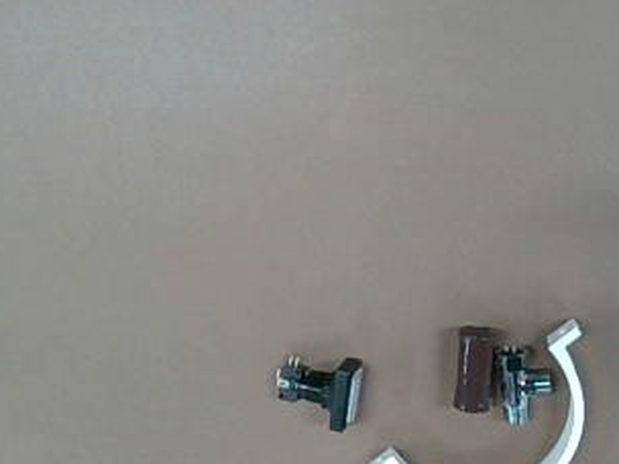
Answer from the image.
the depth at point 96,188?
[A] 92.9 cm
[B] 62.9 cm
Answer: [B]
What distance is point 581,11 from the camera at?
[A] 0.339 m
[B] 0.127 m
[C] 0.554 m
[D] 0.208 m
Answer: [C]
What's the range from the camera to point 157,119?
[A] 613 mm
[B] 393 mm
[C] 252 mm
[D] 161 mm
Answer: [A]
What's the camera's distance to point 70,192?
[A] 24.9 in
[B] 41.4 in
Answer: [A]
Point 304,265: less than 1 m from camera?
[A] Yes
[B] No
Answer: [A]
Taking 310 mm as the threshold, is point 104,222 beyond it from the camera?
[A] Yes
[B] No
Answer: [A]
